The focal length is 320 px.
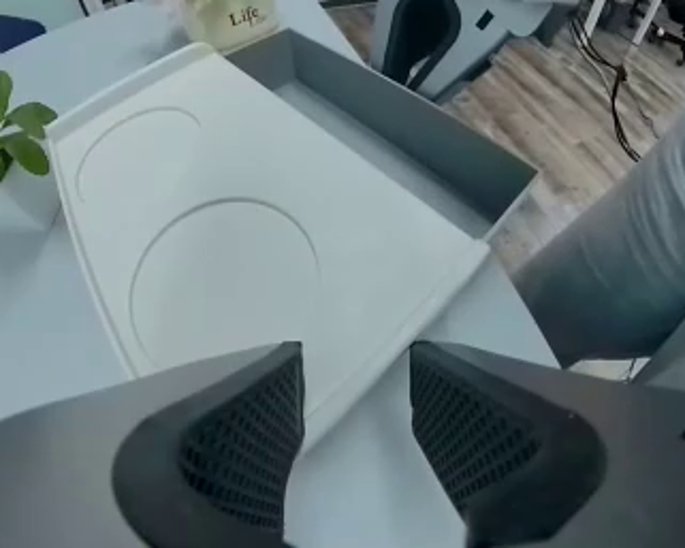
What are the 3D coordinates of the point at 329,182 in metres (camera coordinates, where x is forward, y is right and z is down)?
(0.147, -0.006, -0.043)

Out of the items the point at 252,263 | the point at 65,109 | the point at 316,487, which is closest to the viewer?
the point at 252,263

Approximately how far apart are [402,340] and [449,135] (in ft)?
0.475

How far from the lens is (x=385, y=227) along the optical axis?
0.447ft

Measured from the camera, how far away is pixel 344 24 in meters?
1.714

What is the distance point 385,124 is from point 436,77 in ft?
0.201

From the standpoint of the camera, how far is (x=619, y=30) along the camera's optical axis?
163.2cm

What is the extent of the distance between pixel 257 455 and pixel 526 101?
176.6cm

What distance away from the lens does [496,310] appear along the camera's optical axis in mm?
194

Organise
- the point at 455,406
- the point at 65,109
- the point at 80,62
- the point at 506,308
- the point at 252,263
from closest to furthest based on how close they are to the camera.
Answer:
1. the point at 455,406
2. the point at 252,263
3. the point at 506,308
4. the point at 65,109
5. the point at 80,62

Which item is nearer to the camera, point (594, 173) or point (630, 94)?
point (594, 173)

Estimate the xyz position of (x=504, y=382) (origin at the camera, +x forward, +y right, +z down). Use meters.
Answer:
(0.068, 0.035, 0.025)

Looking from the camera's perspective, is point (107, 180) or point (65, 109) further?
point (65, 109)

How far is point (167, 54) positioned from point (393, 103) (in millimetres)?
335

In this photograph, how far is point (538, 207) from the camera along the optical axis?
1077 mm

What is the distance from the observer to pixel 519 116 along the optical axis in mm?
1252

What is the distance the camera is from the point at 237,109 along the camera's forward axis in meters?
0.171

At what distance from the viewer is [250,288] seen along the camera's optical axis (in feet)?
0.424

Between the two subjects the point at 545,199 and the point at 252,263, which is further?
the point at 545,199

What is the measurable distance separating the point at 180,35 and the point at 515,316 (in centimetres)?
51.9

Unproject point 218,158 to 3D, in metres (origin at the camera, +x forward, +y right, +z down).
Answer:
(0.156, -0.066, -0.058)

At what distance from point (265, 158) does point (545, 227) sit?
1188 millimetres

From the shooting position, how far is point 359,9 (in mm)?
1791
